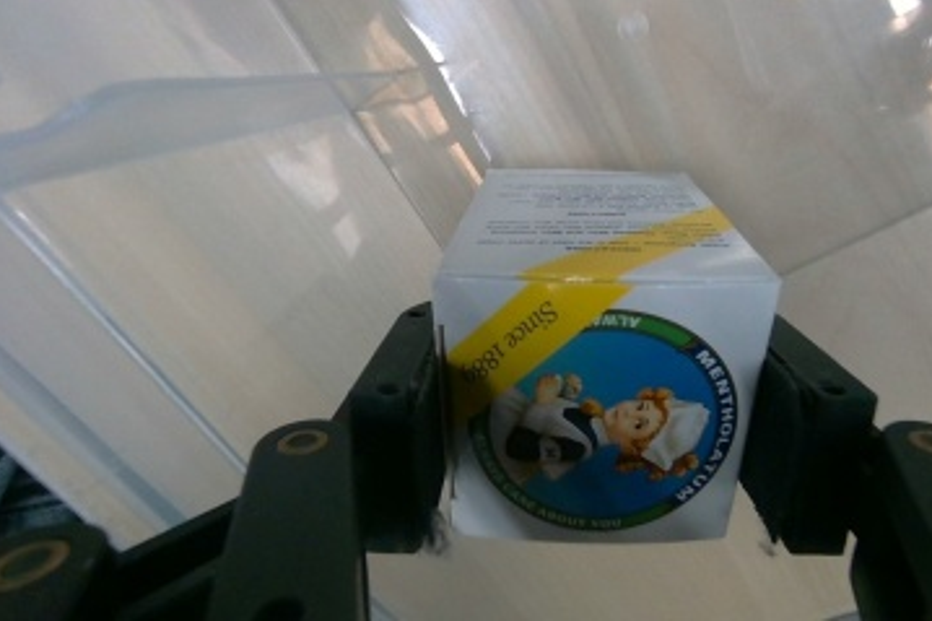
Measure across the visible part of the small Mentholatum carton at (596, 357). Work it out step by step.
Real span ≈ 4.5 cm
Endpoints: (442, 357), (761, 357)
Span in pixels = 761 − 442 = 319 px
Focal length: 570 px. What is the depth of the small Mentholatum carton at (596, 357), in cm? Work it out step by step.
Depth = focal length × real span / span in pixels = 570 × 4.5 / 319 = 8.0 cm
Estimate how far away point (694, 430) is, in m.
0.082
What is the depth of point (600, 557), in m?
0.206
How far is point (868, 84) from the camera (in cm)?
13.2
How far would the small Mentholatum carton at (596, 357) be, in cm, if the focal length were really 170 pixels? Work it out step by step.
Depth = focal length × real span / span in pixels = 170 × 4.5 / 319 = 2.4 cm
